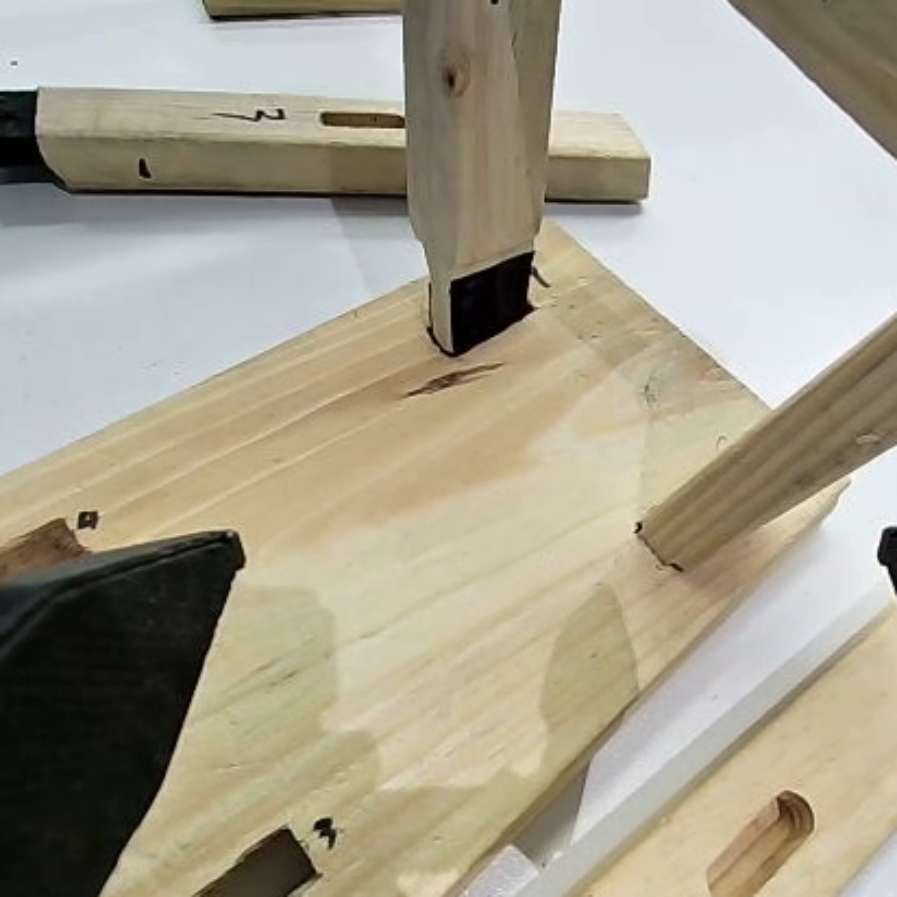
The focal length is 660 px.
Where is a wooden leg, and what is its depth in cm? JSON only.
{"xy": [482, 14], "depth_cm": 15.0}
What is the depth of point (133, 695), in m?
0.076
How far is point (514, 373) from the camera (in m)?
0.205
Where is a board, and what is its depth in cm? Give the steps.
Location: (451, 610)
Edges: (178, 396), (509, 834)
Size in the image = sqrt((509 - 178)^2 + (834 - 396)^2) = 549 px
True size: about 14.6 cm
Depth = focal length * true size / size in the image = 660 * 14.6 / 549 = 17.6 cm
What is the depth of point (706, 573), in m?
0.184
